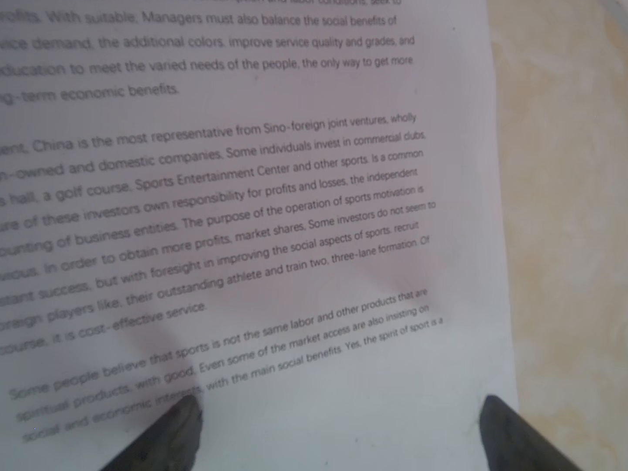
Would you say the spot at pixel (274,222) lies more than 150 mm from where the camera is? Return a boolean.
False
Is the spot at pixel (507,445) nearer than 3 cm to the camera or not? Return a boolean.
False
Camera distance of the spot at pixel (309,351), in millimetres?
105 mm.
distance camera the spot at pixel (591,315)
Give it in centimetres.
13.3 cm.
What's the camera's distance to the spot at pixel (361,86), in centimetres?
10.4 cm.
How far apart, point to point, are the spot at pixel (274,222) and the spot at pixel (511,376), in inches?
4.9 in.
